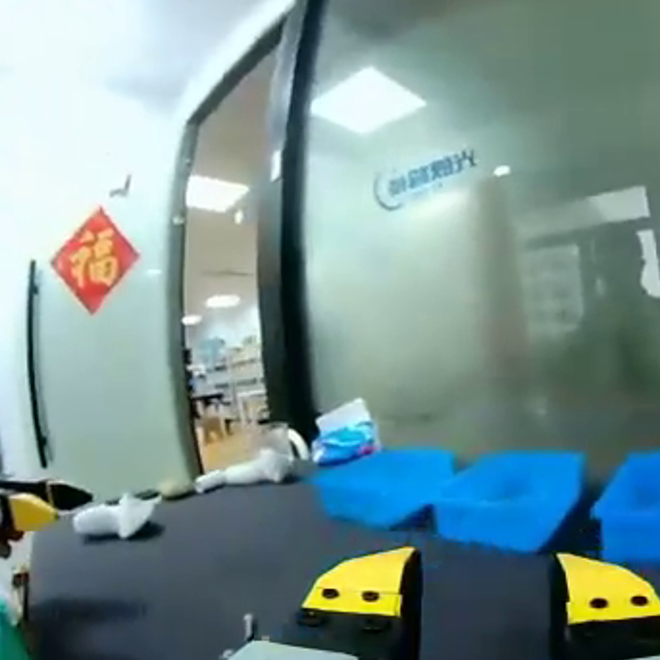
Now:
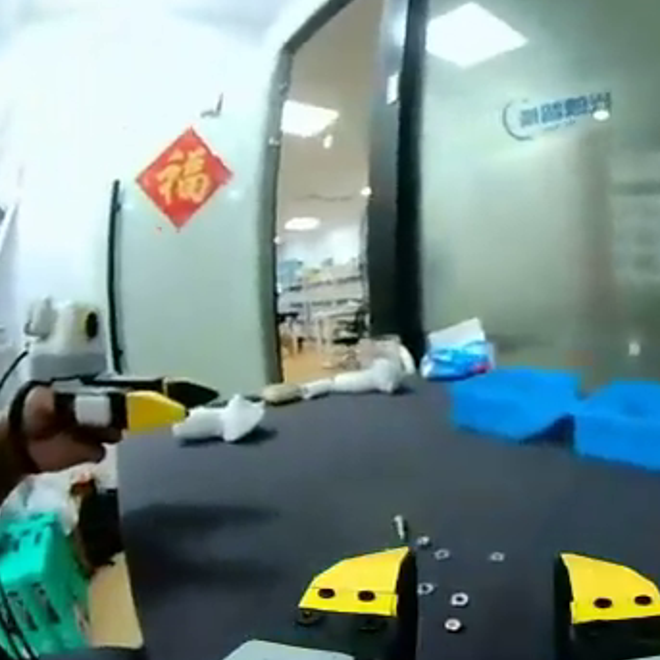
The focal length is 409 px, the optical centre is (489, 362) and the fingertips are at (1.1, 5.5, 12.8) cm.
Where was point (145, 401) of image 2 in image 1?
[24, 503]
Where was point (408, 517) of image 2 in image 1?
[257, 616]
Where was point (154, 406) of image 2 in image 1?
[32, 509]
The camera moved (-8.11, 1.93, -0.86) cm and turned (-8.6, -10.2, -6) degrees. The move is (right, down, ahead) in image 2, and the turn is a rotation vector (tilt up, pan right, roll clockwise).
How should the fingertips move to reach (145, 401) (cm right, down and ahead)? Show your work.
Match in image 1: (24, 503)
Lens distortion: too large to triangulate
Estimated depth ~ 19.6 cm
Right of the camera ~ -22.7 cm
Down from the camera ~ 2.5 cm
Offset = (right, down, depth) - fingertips = (-22.7, 2.5, 19.6) - (1.1, 5.5, 12.8) = (-23.8, -3.0, 6.8) cm
Between the fingers? no
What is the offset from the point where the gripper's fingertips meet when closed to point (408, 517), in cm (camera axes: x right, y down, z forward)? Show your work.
Match in image 1: (257, 616)
Lens distortion: too large to triangulate
Estimated depth ~ 29.6 cm
Right of the camera ~ -6.3 cm
Down from the camera ~ 12.0 cm
Offset = (right, down, depth) - fingertips = (-6.3, 12.0, 29.6) - (1.1, 5.5, 12.8) = (-7.4, 6.5, 16.8) cm
Between the fingers? no
